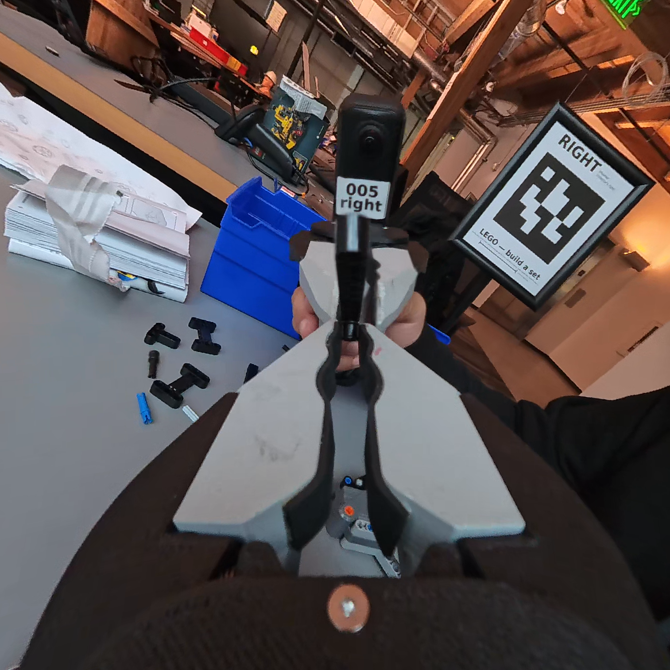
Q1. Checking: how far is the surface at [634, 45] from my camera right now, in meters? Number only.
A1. 3.17

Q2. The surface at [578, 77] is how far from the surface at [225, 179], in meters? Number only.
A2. 5.67

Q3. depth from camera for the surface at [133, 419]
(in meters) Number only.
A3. 0.23

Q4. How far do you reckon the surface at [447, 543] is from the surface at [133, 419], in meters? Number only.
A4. 0.22

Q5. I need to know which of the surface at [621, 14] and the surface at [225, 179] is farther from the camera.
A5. surface at [621, 14]

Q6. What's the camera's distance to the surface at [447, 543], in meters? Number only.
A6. 0.06

